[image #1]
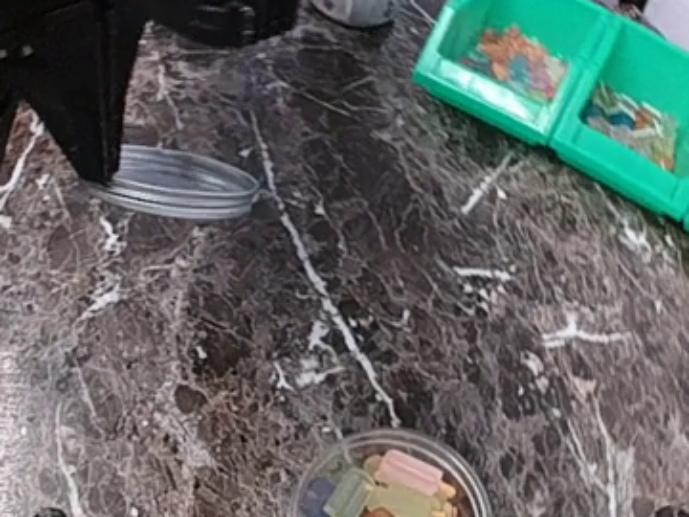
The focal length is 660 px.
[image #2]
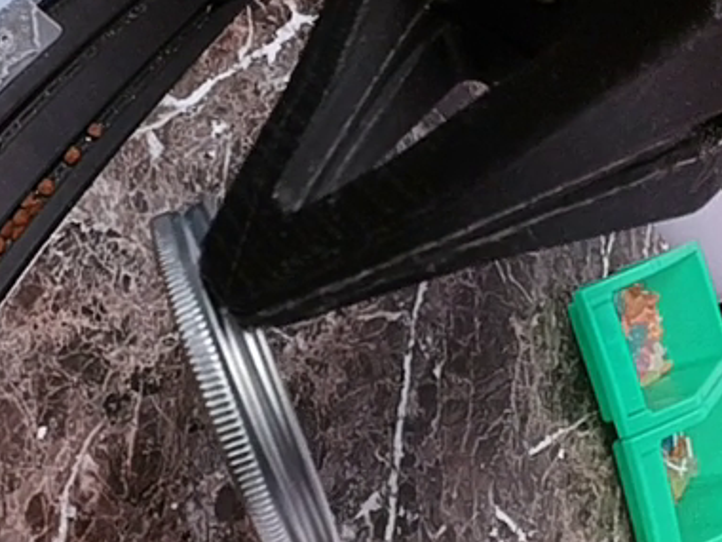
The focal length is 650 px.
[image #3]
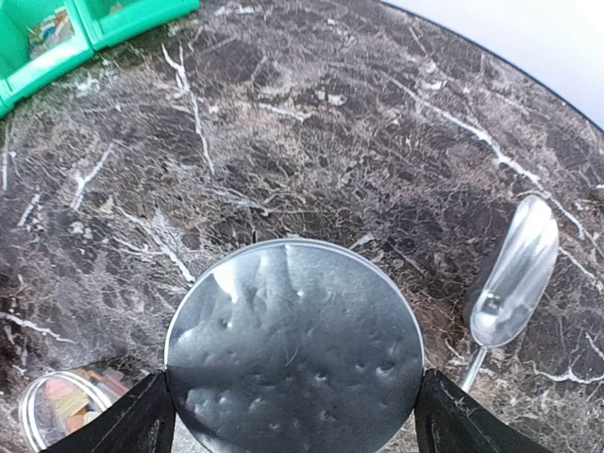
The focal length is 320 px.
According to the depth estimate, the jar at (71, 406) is 16.4 centimetres from the camera.
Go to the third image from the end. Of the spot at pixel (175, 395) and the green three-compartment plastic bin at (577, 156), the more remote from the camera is the green three-compartment plastic bin at (577, 156).
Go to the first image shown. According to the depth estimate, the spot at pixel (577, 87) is 46.5 centimetres from the camera.
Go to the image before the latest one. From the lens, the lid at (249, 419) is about 9.2 centimetres away.
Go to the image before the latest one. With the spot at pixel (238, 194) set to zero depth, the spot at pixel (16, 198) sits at 14.9 centimetres.
